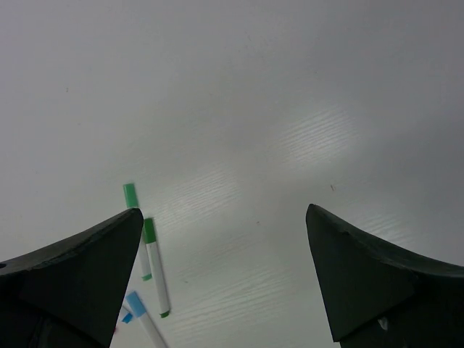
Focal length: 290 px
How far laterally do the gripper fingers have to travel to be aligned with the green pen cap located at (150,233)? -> About 96 millimetres left.
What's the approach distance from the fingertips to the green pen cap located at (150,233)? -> Roughly 90 millimetres.
